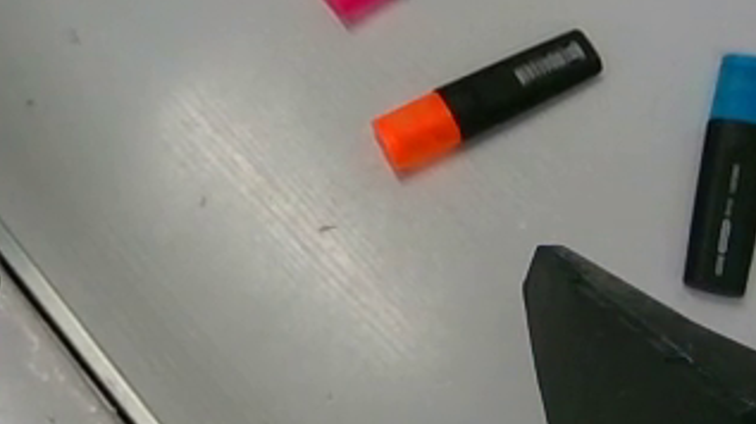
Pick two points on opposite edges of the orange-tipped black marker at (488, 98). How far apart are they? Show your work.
Physical size ≈ 10.5 cm
Edges: (383, 151), (593, 46)
Size in the image = √((593 - 383)² + (151 - 46)²) = 235 px
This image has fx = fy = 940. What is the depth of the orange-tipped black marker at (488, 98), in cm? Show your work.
Depth = focal length × physical size / size in the image = 940 × 10.5 / 235 = 42.0 cm
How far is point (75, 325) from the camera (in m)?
0.41
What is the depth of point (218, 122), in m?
0.44
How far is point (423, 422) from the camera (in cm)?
38.0
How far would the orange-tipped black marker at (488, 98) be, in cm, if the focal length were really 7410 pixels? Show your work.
Depth = focal length × physical size / size in the image = 7410 × 10.5 / 235 = 331.1 cm
